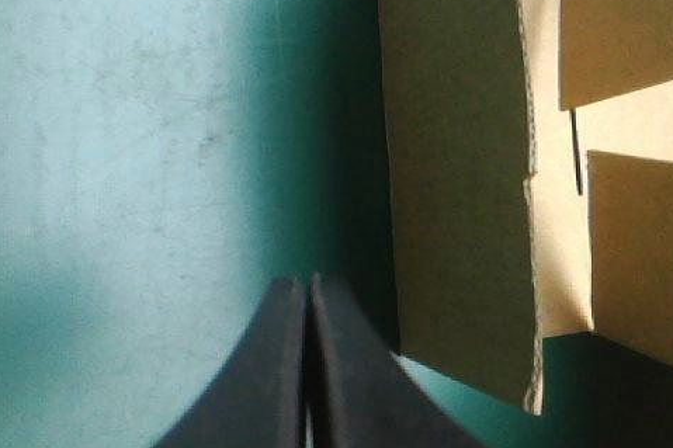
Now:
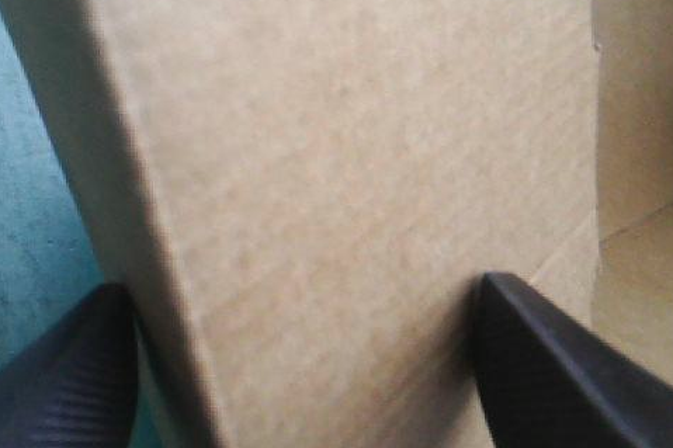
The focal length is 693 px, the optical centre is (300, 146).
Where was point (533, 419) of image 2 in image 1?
on the gripper
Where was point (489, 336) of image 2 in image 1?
on the gripper
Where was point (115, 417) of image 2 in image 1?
on the gripper
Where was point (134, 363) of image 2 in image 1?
on the gripper
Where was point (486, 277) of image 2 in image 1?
on the gripper
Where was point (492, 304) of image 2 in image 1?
on the gripper
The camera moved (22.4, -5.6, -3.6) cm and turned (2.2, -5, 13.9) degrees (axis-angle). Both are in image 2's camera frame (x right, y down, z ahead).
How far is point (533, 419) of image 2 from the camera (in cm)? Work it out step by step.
Match in image 1: it moves with the camera, so can't triangulate
Depth by eye: about 9.5 cm
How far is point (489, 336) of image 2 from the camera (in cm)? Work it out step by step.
Match in image 1: it moves with the camera, so can't triangulate
Depth by eye: about 11.0 cm
